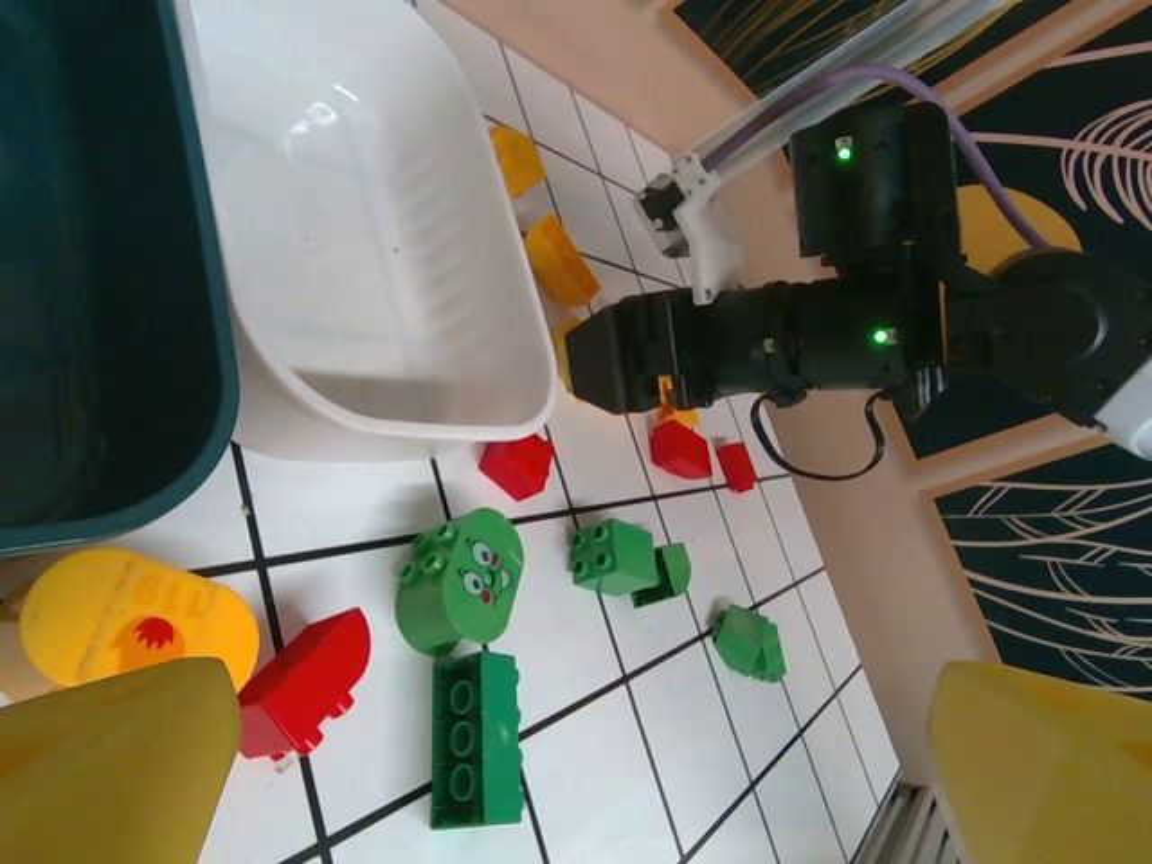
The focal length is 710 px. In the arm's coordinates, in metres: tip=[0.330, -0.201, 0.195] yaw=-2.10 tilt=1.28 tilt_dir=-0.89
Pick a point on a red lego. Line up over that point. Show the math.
Red lego: pixel (297, 692)
Going straight down, the gripper lands at: (54, 832)
Gap right in the picture: about 0.043 m
Gap up in the picture: about 0.041 m
Picture right, in the arm's axes = (cos(yaw), sin(yaw)) = (cos(-2.10), sin(-2.10)) = (-0.505, -0.863)
Picture up, in the arm's axes = (-sin(yaw), cos(yaw)) = (0.863, -0.505)
Move = gap right * picture right + gap up * picture up = 0.043 * (-0.505, -0.863) + 0.041 * (0.863, -0.505) = (0.014, -0.058) m
New position = tip + move = (0.330, -0.201) + (0.014, -0.058) = (0.344, -0.259) m
Length of the move = sqrt(0.014^2 + (-0.058)^2) = 0.060 m
Lined up before moving (within 0.02 m)? 0.060 >= 0.02, so no
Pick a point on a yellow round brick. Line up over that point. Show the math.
Yellow round brick: pixel (105, 612)
Going straight down, the gripper lands at: (54, 832)
Gap right in the picture: about -0.018 m (measured parallel to the ground, though from here the point appears right of the landing spot)
Gap up in the picture: about 0.047 m
Picture right, in the arm's axes = (cos(yaw), sin(yaw)) = (cos(-2.10), sin(-2.10)) = (-0.505, -0.863)
Picture up, in the arm's axes = (-sin(yaw), cos(yaw)) = (0.863, -0.505)
Move = gap right * picture right + gap up * picture up = -0.018 * (-0.505, -0.863) + 0.047 * (0.863, -0.505) = (0.050, -0.008) m
New position = tip + move = (0.330, -0.201) + (0.050, -0.008) = (0.380, -0.209) m
Length of the move = sqrt(0.050^2 + (-0.008)^2) = 0.051 m
Lined up before moving (within 0.02 m)? 0.051 >= 0.02, so no
